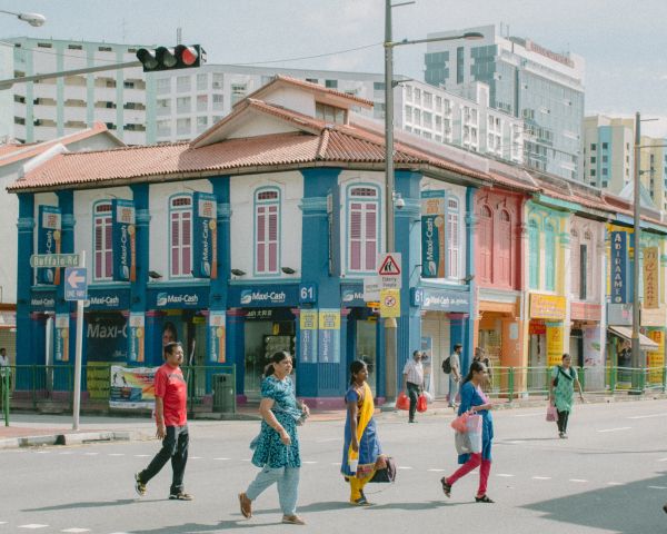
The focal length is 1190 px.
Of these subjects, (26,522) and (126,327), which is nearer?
(26,522)

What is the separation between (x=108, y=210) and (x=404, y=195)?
9710 millimetres

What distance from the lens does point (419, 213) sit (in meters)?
33.6

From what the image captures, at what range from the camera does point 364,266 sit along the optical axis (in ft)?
109

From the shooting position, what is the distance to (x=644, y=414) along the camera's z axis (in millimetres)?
30500

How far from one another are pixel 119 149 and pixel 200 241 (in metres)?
8.17

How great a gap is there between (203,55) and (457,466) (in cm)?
680

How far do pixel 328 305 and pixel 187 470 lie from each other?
16603mm

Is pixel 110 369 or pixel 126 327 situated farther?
pixel 126 327

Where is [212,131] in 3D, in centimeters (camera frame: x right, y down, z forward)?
(-378, -423, 3722)

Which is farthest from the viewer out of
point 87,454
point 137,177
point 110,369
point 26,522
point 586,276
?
point 586,276

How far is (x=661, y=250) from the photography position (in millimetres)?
53781

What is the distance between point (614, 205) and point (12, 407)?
97.9 ft

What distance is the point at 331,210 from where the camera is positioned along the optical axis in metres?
32.8

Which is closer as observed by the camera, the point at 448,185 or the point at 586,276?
the point at 448,185

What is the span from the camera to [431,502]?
13000 mm

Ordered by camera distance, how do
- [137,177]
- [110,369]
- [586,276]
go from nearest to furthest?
[110,369] → [137,177] → [586,276]

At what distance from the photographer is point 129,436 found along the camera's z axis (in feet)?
72.7

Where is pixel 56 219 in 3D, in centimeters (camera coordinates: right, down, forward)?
(-875, -149, 3750)

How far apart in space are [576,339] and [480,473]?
35106 mm

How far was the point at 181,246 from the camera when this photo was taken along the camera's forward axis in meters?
35.6

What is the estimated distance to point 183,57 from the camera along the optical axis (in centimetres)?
1647

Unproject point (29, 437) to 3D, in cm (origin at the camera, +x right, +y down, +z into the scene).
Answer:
(-527, 296, 2061)
